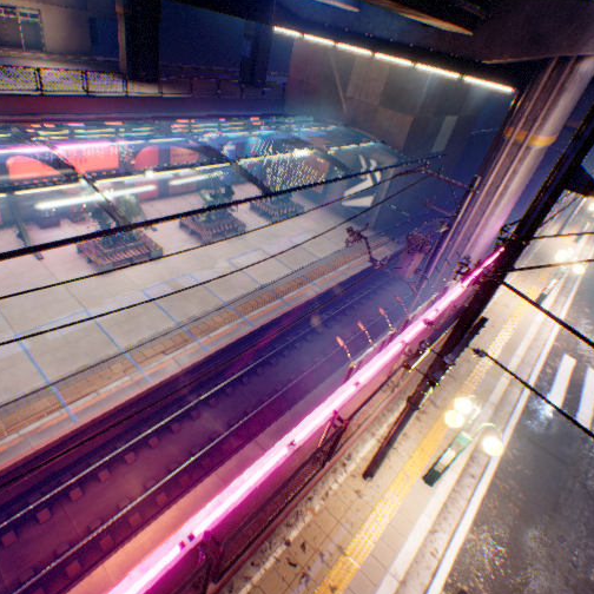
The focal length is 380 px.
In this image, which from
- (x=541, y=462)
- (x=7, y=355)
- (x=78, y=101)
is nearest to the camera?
(x=541, y=462)

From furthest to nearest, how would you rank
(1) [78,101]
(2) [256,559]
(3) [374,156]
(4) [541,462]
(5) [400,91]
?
(3) [374,156] > (5) [400,91] > (1) [78,101] > (4) [541,462] > (2) [256,559]

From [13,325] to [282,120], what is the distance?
74.4 feet

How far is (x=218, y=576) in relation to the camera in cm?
481

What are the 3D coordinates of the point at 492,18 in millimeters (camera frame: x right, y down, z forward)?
(7331, -10558, 14752)

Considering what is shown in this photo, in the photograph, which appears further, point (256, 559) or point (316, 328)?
point (316, 328)

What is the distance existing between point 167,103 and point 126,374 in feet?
63.3

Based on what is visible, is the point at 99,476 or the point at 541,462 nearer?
the point at 541,462

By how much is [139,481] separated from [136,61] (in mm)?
32882

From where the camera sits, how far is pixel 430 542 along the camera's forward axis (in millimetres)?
7138

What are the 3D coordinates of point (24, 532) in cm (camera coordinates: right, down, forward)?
(-859, 738, 1134)

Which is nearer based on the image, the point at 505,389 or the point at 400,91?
the point at 505,389

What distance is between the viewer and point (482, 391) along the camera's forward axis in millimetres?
10493

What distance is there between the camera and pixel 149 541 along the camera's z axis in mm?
10966

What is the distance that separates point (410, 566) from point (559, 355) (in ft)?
31.8

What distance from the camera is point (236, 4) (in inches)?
914

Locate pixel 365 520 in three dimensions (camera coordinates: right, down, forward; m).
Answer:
(1.23, 4.07, 6.96)

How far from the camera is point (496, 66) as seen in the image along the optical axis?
1636 centimetres

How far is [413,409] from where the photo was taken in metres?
6.27

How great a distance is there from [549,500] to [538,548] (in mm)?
1321

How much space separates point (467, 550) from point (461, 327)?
4810 millimetres

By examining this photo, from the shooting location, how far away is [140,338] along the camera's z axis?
1710cm

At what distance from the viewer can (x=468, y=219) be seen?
59.1 ft
